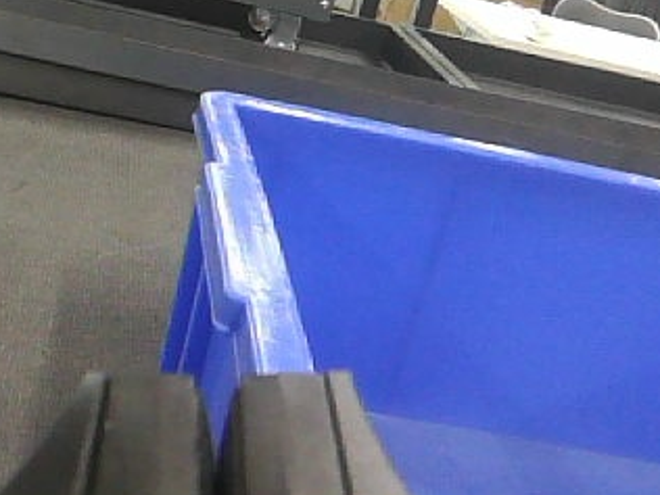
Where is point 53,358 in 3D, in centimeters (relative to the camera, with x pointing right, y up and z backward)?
(-15.5, -6.3, -57.5)

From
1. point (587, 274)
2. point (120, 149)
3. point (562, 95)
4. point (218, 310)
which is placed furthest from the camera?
point (562, 95)

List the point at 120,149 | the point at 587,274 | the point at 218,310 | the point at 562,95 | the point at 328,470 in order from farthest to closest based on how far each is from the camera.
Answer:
the point at 562,95
the point at 120,149
the point at 587,274
the point at 218,310
the point at 328,470

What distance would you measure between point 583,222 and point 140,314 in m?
0.269

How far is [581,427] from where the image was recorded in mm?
635

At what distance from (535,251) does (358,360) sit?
4.48 inches

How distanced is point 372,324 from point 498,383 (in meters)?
0.084

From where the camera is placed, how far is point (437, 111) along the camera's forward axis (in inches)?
41.44

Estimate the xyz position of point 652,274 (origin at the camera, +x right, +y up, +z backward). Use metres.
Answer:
(0.176, -0.013, -0.603)

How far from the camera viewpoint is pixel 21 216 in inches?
28.73

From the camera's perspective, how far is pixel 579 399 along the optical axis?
62.8 cm

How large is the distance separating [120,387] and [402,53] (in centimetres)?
183.1

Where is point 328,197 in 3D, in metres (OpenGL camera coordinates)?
(-0.001, 0.026, -0.549)

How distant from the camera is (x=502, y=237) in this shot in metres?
0.577

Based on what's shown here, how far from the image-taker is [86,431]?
95mm

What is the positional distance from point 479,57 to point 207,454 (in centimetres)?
195.5

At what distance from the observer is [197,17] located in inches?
68.17

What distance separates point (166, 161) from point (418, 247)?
394mm

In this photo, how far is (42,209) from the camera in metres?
0.747

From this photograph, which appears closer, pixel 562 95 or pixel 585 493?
pixel 585 493

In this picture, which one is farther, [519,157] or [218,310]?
[519,157]

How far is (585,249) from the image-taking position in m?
0.589

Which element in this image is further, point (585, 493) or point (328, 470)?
point (585, 493)
